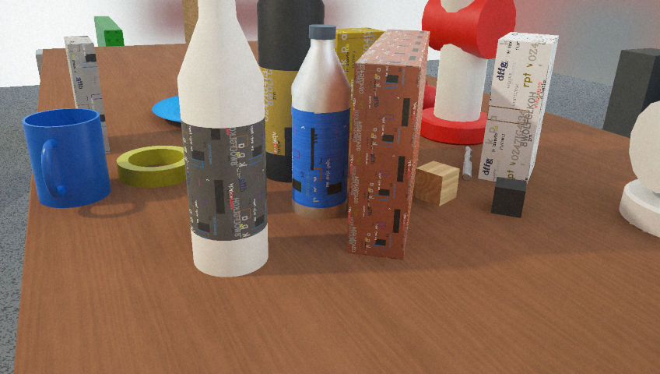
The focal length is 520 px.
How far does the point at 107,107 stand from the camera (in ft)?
3.50

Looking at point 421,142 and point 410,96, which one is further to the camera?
point 421,142

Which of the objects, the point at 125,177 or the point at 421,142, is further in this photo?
the point at 421,142

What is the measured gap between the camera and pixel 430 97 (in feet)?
3.41

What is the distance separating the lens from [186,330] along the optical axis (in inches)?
16.95

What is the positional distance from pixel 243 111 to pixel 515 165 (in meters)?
0.43

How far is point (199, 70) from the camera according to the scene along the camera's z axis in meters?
0.43

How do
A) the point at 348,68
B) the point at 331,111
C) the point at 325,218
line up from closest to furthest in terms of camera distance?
the point at 331,111, the point at 325,218, the point at 348,68

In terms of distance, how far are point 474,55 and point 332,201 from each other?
1.359 ft

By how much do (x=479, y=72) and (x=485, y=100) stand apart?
35.2 cm

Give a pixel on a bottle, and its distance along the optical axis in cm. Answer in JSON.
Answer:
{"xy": [320, 129], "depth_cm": 58.1}

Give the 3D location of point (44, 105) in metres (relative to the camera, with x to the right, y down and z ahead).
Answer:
(-0.588, -0.168, 1.073)

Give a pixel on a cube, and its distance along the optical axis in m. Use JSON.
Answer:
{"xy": [508, 197], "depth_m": 0.637}

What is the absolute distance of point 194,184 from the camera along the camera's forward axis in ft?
1.56

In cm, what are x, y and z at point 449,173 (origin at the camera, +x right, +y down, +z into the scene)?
(15.2, -1.7, 66.3)

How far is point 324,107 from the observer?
0.57 m

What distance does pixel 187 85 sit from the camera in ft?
1.44

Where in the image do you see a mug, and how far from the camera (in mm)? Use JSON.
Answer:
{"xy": [67, 157], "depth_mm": 614}

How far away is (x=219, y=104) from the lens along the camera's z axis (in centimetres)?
43.9

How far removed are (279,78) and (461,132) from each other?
1.196 ft

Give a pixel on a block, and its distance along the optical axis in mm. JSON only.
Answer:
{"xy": [436, 183], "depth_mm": 661}
